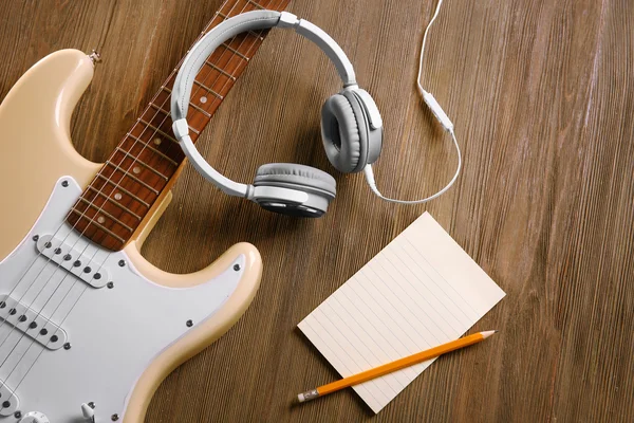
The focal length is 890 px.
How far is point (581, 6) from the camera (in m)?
0.915
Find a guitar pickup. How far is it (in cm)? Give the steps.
Position in the image: (74, 260)
Edge pixels: (38, 239), (110, 280)
Span in the image = sqrt((110 - 38)**2 + (280 - 239)**2) = 83 px
True span ~ 7.3 cm
Depth = focal length * true span / span in the image = 890 * 7.3 / 83 = 78.3 cm
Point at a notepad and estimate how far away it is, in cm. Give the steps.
Position in the image: (402, 308)
Edge pixels: (332, 363), (467, 255)
Span in the image = sqrt((467 - 332)**2 + (363 - 255)**2) = 173 px
True span ~ 16.6 cm
Depth = focal length * true span / span in the image = 890 * 16.6 / 173 = 85.4 cm
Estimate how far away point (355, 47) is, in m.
0.895
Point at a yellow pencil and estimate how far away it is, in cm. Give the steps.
Position in the image: (394, 365)
Edge pixels: (299, 399), (496, 331)
Span in the image = sqrt((496 - 299)**2 + (399 - 331)**2) = 208 px
True span ~ 19.7 cm
Depth = focal length * true span / span in the image = 890 * 19.7 / 208 = 84.3 cm
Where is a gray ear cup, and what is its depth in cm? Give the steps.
Position in the image: (300, 183)
Edge pixels: (256, 178), (334, 197)
Span in the image = sqrt((334 - 256)**2 + (197 - 178)**2) = 80 px
True span ~ 7.1 cm
Depth = focal length * true span / span in the image = 890 * 7.1 / 80 = 79.0 cm
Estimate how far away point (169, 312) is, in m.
0.779
